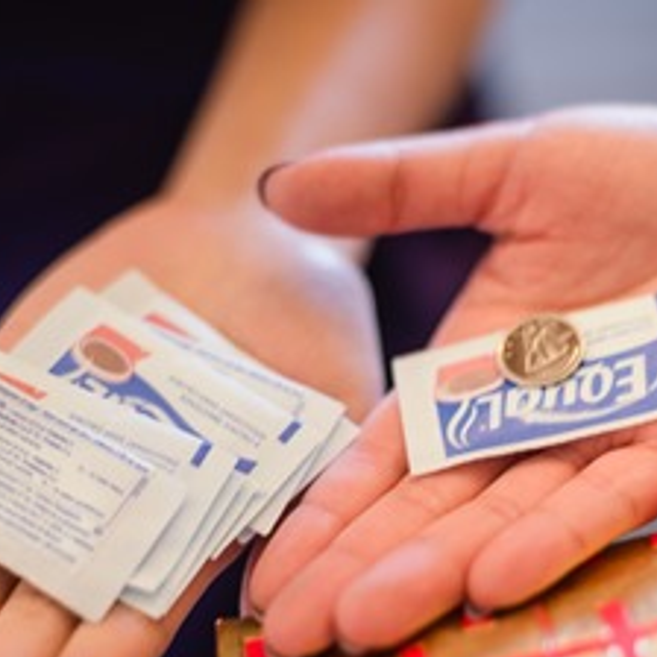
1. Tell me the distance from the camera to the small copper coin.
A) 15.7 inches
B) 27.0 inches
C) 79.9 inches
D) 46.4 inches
A)
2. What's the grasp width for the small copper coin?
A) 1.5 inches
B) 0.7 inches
B)
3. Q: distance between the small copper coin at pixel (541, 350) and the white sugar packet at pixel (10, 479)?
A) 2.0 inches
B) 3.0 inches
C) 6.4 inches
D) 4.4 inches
D)
